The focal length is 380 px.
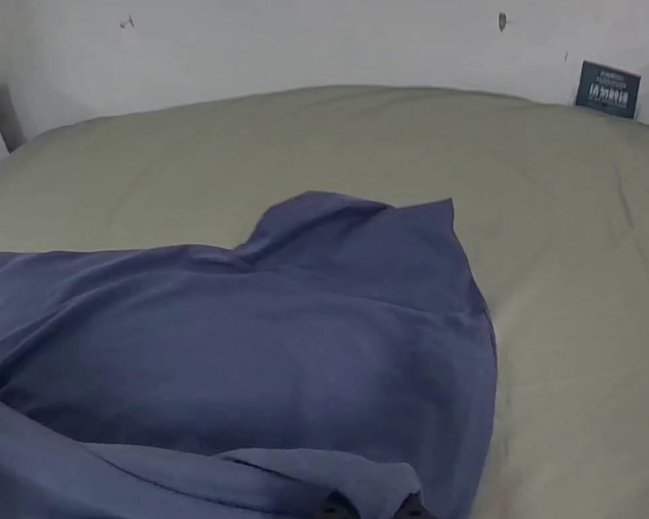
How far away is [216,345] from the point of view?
0.27m

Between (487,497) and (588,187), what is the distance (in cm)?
43.0

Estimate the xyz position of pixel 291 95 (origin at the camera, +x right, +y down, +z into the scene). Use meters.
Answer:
(-0.081, -0.375, 0.824)

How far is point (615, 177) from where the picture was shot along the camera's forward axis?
444 mm

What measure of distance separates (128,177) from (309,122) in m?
0.32

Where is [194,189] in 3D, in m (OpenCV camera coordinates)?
(-0.175, -0.097, 0.491)

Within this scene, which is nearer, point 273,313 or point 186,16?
point 273,313

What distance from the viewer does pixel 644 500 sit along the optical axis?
14.3 cm

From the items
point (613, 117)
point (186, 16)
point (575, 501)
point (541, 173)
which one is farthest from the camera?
point (186, 16)

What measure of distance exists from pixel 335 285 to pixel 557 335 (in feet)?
0.60

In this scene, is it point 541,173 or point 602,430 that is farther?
point 541,173

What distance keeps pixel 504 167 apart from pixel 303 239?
30.9 cm

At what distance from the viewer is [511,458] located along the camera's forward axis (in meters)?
0.19

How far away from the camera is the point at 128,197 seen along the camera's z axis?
0.51 meters

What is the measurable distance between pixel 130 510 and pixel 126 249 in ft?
1.02

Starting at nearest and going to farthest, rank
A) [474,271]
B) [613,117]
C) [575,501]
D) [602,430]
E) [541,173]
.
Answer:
[575,501] < [602,430] < [474,271] < [541,173] < [613,117]

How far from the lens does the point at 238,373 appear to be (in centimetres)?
25.5

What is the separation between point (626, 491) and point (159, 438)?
313mm

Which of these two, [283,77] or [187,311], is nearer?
[187,311]

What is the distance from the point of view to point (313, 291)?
29.9 cm

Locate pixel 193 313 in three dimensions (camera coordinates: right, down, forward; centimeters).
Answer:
(-10.8, 4.1, 29.8)

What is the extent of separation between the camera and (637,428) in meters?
0.18

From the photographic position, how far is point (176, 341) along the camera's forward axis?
279 mm
